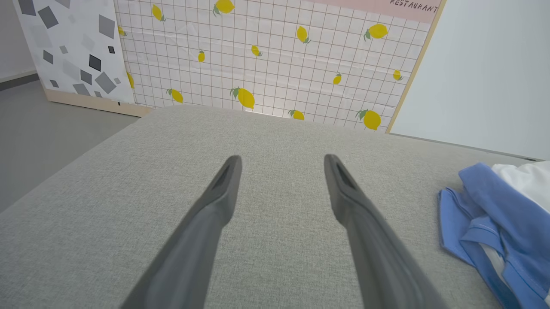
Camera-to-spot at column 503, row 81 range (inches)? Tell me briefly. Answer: Roughly 36.1 in from the viewpoint.
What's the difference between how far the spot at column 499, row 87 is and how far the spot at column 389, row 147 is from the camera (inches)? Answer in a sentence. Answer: That's about 21.3 in.
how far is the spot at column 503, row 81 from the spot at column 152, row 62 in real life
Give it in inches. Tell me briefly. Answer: Somewhere around 63.5 in.
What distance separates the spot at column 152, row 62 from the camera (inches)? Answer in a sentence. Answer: It's roughly 36.0 in from the lens.
